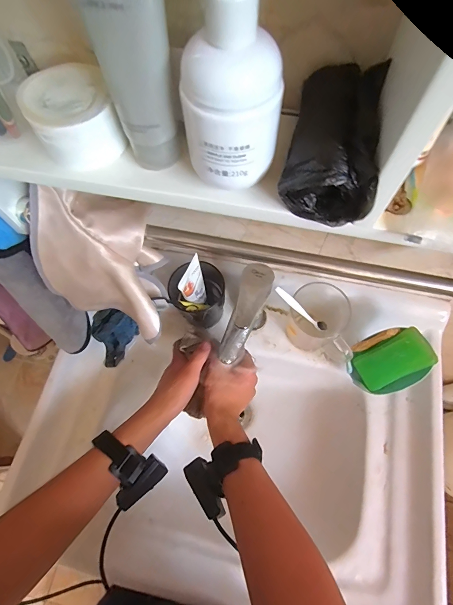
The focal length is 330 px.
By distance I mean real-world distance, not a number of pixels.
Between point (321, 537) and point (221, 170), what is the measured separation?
23.55 inches

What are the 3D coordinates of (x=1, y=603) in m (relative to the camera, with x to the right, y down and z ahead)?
(-0.215, 0.287, 0.313)

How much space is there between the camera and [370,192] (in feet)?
0.659

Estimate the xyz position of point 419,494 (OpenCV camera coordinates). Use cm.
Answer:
(26.5, 26.3, 45.0)

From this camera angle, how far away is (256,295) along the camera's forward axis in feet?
1.376

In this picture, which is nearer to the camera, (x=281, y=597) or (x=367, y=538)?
(x=281, y=597)

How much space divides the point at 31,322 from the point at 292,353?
460mm

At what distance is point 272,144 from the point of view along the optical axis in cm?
21.2

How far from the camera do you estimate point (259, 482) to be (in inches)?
13.70

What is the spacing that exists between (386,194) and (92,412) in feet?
1.722

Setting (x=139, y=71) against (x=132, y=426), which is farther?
(x=132, y=426)

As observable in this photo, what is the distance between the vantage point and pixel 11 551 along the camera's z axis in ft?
1.052

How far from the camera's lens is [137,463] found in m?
0.412

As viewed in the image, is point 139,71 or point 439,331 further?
point 439,331

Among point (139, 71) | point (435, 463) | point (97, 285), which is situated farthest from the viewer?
point (435, 463)

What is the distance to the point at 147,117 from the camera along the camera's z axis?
0.697ft

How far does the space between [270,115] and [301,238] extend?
10.46 inches

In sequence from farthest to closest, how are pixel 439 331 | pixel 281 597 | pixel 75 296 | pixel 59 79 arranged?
1. pixel 439 331
2. pixel 75 296
3. pixel 281 597
4. pixel 59 79

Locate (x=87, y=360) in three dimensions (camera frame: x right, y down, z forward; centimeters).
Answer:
(-23.1, 9.7, 54.7)

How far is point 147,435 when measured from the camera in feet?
1.386

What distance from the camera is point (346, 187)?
203 millimetres

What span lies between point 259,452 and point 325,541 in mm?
280

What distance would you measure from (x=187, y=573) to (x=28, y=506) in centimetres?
23.7
